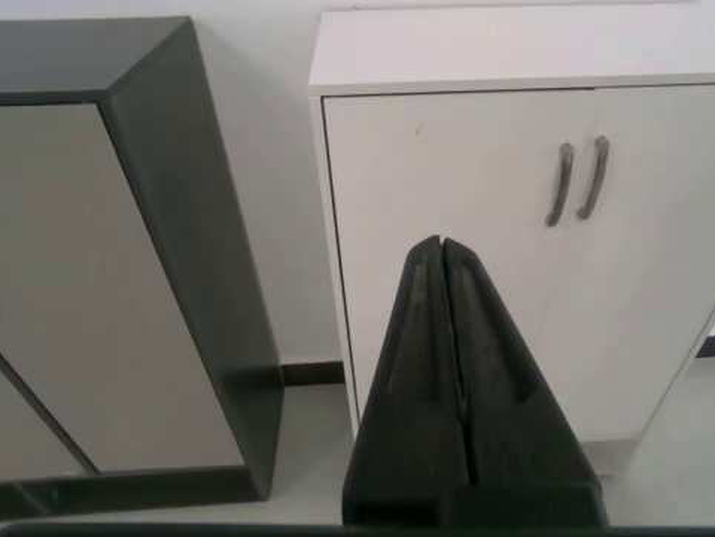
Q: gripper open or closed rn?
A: Closed, or very nearly
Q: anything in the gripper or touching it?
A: No, it doesn't appear to be holding or touching anything.
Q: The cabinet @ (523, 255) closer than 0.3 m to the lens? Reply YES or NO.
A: NO
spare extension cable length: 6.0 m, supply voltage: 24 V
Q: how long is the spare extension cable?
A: The spare extension cable is 6.0 m long.
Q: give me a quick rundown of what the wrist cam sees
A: The view shows a white two-door unit with curved metal handles against a pale wall. To its left is a dark grey unit with lighter front panels, and a dark baseboard runs along the wall above a light floor. The black gripper fingers point into the scene from the bottom.
